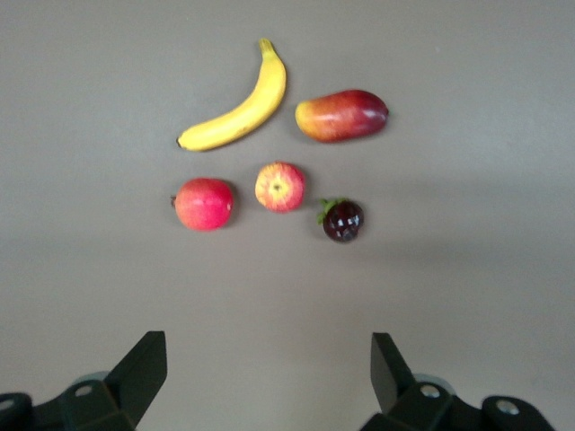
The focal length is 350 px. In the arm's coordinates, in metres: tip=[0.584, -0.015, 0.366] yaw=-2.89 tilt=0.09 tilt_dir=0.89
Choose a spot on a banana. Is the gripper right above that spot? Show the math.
Banana: at (252, 109)
Going straight down, the gripper lands at: (300, 226)
Gap right in the picture ~ -0.060 m
Gap up in the picture ~ 0.166 m
Picture right, in the arm's axes = (cos(yaw), sin(yaw)) = (cos(-2.89), sin(-2.89)) = (-0.969, -0.249)
Picture up, in the arm's axes = (-sin(yaw), cos(yaw)) = (0.249, -0.969)
Move = gap right * picture right + gap up * picture up = -0.060 * (-0.969, -0.249) + 0.166 * (0.249, -0.969) = (0.099, -0.146) m
Target = tip + move = (0.584, -0.015) + (0.099, -0.146) = (0.683, -0.161) m
Length of the move = sqrt(0.099**2 + (-0.146)**2) = 0.176 m
Lined up (within 0.02 m)? 0.176 >= 0.02, so no
